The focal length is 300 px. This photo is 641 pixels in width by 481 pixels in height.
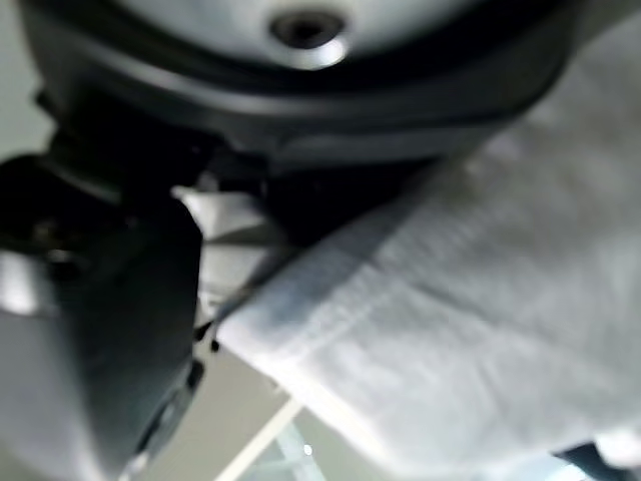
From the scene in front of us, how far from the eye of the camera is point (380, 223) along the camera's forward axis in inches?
3.22

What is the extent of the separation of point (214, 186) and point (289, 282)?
0.037 metres

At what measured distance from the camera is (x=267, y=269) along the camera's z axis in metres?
0.093

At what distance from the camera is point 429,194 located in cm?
7.9

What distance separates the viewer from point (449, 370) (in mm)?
80

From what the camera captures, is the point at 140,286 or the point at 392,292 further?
the point at 392,292

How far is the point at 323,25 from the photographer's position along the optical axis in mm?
47

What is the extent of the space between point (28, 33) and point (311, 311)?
0.251 feet

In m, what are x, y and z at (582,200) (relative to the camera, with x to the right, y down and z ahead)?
(0.064, -0.012, 0.074)

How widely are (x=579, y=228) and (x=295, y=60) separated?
0.077 metres

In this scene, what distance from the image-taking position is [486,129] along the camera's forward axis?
0.064 m

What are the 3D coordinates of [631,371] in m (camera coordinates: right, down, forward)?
(0.072, 0.028, 0.069)

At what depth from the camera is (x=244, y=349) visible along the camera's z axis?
87mm

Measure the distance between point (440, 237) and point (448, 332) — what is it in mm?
25

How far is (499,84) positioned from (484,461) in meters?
0.093

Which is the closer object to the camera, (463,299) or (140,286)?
(140,286)

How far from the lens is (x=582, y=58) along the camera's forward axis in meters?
0.067

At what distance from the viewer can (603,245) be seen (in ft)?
0.239

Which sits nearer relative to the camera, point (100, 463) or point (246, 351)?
point (100, 463)

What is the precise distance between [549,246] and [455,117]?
42 millimetres

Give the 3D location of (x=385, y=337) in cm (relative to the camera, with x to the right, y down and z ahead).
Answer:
(1.8, 2.4, 8.3)
